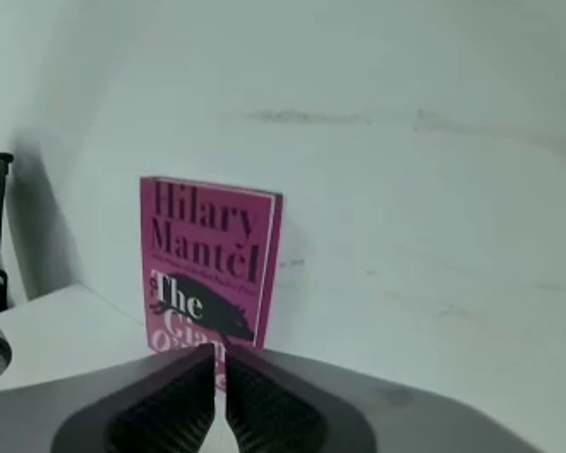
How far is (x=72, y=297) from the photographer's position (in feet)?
1.198

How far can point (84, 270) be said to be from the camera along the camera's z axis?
0.390 meters

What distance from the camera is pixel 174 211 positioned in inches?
9.72

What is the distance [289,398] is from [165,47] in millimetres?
331

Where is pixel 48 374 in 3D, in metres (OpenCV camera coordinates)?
(-0.286, 0.197, 0.217)

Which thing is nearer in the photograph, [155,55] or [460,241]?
[460,241]

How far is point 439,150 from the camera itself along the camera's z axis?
184 millimetres

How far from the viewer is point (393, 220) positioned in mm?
207

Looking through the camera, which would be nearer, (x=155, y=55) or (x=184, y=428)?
(x=184, y=428)

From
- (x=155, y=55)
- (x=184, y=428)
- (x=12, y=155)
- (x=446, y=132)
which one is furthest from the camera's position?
(x=12, y=155)

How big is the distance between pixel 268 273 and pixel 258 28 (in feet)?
0.740

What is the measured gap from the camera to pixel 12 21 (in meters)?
0.363

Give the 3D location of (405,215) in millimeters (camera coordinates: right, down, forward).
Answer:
(97, -9, 203)

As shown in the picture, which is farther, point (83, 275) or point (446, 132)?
point (83, 275)

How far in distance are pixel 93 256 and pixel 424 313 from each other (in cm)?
47.4

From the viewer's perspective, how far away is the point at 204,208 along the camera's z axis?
233 millimetres

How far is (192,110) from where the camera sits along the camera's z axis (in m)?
0.244

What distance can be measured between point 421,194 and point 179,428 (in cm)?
20.9

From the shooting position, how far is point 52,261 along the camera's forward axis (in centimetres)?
44.5

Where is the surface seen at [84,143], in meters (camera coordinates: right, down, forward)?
(-0.306, -0.136, 0.320)

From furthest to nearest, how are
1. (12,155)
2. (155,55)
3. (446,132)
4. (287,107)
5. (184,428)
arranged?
1. (12,155)
2. (155,55)
3. (287,107)
4. (446,132)
5. (184,428)

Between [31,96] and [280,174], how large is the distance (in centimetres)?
61.0

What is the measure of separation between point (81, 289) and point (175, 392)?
0.482 meters
